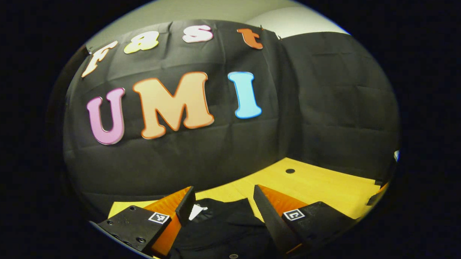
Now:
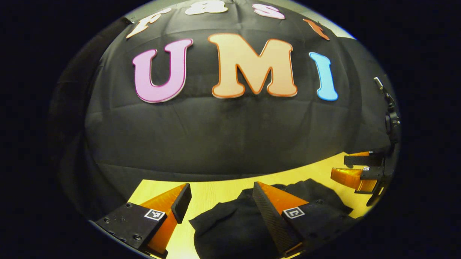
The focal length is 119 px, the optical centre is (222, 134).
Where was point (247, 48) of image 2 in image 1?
[163, 91]
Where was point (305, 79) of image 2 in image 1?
[222, 104]
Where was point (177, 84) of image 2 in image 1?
[119, 130]
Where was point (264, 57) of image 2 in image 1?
[178, 96]
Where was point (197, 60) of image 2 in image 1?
[129, 107]
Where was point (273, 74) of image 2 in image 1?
[187, 110]
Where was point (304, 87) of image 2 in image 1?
[221, 112]
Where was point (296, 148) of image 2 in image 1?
[226, 166]
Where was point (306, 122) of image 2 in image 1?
[228, 142]
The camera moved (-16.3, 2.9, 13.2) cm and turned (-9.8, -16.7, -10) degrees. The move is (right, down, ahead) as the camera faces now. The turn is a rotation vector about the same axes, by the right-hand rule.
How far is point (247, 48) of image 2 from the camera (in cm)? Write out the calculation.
Same point in image 1: (163, 91)
Lens distortion: too large to triangulate
Depth by eye ≈ 31.7 cm
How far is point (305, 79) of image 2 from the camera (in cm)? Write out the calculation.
Same point in image 1: (222, 104)
Lens distortion: too large to triangulate
Depth by eye ≈ 35.8 cm
